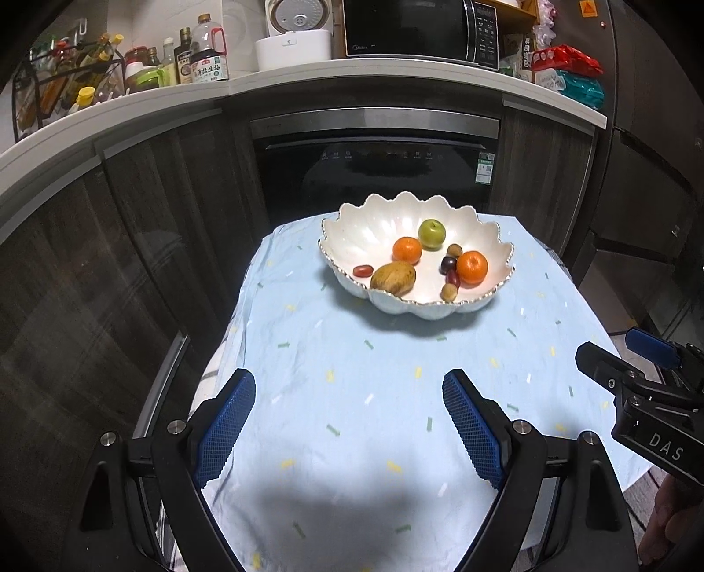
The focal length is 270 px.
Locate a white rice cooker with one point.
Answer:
(293,39)

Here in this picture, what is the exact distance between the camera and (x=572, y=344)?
27.8 centimetres

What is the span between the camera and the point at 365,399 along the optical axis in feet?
0.869

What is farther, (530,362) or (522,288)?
(522,288)

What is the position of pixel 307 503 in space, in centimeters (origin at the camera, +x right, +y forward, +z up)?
(-3.6, 18.7, -17.9)

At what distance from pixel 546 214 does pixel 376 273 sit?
0.626 m

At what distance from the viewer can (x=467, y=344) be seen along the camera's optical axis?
0.306m

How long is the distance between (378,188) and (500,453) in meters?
0.643

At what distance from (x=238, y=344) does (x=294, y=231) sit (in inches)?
10.60

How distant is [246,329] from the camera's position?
1.095 ft

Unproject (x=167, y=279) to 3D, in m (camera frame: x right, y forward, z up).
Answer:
(-0.294, 0.367, 0.033)

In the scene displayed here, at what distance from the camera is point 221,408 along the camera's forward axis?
0.080m

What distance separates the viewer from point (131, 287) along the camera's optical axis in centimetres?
28.4

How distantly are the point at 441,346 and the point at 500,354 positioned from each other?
0.077 metres

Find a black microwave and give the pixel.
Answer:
(419,29)

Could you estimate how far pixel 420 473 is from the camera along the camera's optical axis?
7.97 inches

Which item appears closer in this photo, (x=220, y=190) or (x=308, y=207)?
(x=220, y=190)

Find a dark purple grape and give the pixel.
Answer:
(448, 263)

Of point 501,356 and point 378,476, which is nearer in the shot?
point 378,476

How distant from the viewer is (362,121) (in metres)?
0.502
